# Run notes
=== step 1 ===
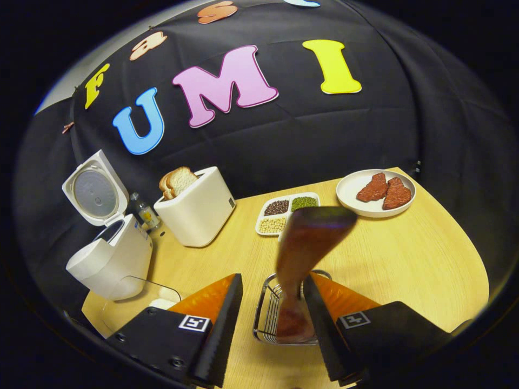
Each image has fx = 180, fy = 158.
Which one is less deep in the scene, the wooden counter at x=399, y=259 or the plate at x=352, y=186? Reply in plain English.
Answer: Weighing the wooden counter at x=399, y=259 against the plate at x=352, y=186 for camera distance, the nearer is the wooden counter.
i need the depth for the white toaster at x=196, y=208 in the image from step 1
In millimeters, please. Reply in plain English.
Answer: The range from the camera to the white toaster at x=196, y=208 in the image from step 1 is 396 mm.
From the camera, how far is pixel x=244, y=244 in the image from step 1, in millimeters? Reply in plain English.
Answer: The camera depth at pixel x=244, y=244 in the image from step 1 is 377 mm.
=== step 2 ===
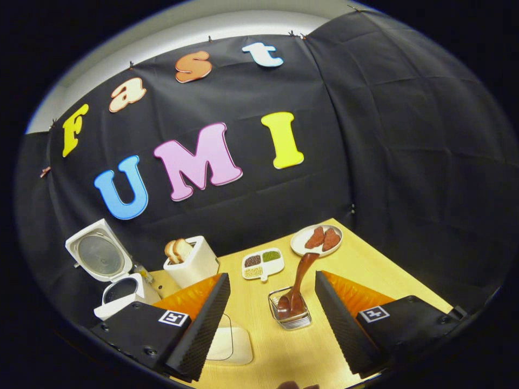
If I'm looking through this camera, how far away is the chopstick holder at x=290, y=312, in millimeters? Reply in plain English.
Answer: The chopstick holder at x=290, y=312 appears at a camera distance of 275 mm.
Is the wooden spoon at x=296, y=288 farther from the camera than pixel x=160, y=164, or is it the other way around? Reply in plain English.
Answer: Looking at the wooden spoon at x=296, y=288 and pixel x=160, y=164, the one further back is pixel x=160, y=164.
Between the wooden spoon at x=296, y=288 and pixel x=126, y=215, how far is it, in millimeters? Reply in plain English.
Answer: The segment joining pixel x=126, y=215 and the wooden spoon at x=296, y=288 has a length of 850 mm.
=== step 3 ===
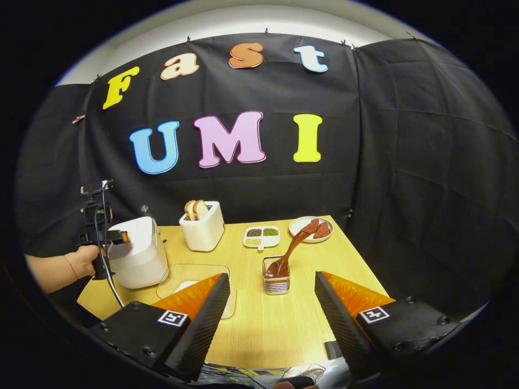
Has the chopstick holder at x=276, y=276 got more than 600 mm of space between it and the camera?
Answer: no
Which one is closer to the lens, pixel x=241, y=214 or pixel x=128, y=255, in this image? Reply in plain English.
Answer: Comparing how far pixel x=241, y=214 and pixel x=128, y=255 are from the camera, the nearer is pixel x=128, y=255.
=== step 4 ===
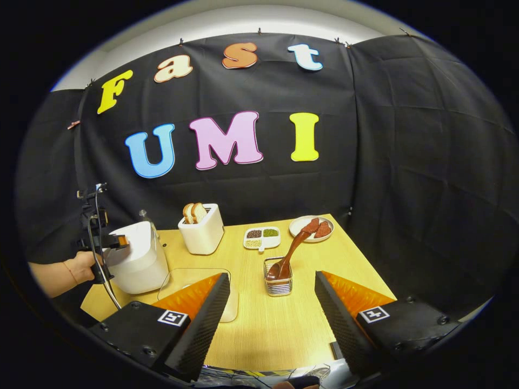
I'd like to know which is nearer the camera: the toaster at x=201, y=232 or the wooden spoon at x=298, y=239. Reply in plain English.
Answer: The nearer to the camera, of the toaster at x=201, y=232 and the wooden spoon at x=298, y=239, is the wooden spoon.
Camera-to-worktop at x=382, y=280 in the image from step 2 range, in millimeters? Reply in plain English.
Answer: The worktop at x=382, y=280 in the image from step 2 appears at a camera distance of 320 mm.
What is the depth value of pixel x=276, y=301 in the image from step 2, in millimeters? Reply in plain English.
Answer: The camera sees pixel x=276, y=301 in the image from step 2 at a depth of 325 mm.
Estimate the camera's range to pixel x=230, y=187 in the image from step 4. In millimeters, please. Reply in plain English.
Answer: The camera sees pixel x=230, y=187 in the image from step 4 at a depth of 910 mm.
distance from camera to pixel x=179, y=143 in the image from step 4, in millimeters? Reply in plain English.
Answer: The camera sees pixel x=179, y=143 in the image from step 4 at a depth of 801 mm.
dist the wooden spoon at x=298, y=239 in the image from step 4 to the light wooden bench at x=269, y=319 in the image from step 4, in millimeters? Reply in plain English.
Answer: A straight line from the wooden spoon at x=298, y=239 in the image from step 4 to the light wooden bench at x=269, y=319 in the image from step 4 would be 266 mm long.
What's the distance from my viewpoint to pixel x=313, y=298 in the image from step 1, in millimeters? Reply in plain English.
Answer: The estimated depth of pixel x=313, y=298 in the image from step 1 from the camera is 93 mm.
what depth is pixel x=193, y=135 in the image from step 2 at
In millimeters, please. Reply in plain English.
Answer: Looking through the camera, pixel x=193, y=135 in the image from step 2 is about 702 mm away.
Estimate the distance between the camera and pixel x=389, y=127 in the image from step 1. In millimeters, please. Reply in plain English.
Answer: Along the camera's viewing axis, pixel x=389, y=127 in the image from step 1 is 476 mm out.
